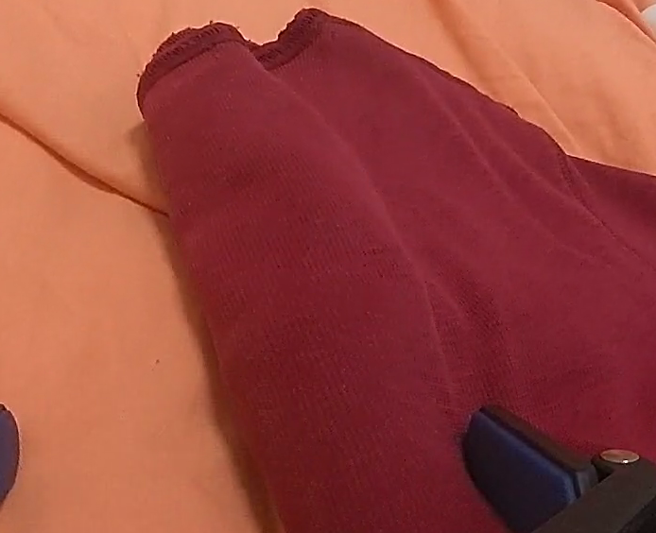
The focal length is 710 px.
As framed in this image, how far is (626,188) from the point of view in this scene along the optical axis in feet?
0.92

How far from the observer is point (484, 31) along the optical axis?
412mm

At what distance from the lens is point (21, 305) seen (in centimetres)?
17.5

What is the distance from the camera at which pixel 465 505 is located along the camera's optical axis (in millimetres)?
128

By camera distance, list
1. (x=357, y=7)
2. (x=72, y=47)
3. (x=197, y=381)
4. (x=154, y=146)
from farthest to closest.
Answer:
(x=357, y=7) > (x=72, y=47) > (x=154, y=146) > (x=197, y=381)

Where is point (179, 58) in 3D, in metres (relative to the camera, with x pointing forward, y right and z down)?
(0.221, -0.048, -0.068)

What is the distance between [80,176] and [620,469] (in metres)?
0.18

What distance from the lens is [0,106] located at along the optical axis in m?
0.22

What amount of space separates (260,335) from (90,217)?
8.1cm

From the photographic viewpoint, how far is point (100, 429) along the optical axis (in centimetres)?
15.9

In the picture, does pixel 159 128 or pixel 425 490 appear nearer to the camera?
pixel 425 490

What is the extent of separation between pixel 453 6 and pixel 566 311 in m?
0.28

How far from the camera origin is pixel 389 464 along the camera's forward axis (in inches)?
5.28

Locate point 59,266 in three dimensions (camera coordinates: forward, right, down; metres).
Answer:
(0.190, -0.076, 0.000)

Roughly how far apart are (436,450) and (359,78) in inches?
5.62

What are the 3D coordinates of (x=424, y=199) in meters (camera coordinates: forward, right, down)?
(0.211, 0.029, -0.020)

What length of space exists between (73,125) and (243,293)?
106mm

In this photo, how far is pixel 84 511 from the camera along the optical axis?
0.14m

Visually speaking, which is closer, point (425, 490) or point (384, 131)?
point (425, 490)

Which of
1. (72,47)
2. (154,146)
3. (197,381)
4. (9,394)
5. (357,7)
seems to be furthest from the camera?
(357,7)

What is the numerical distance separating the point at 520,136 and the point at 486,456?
0.539ft

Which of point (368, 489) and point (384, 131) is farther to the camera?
point (384, 131)

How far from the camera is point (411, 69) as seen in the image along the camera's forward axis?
0.24 meters
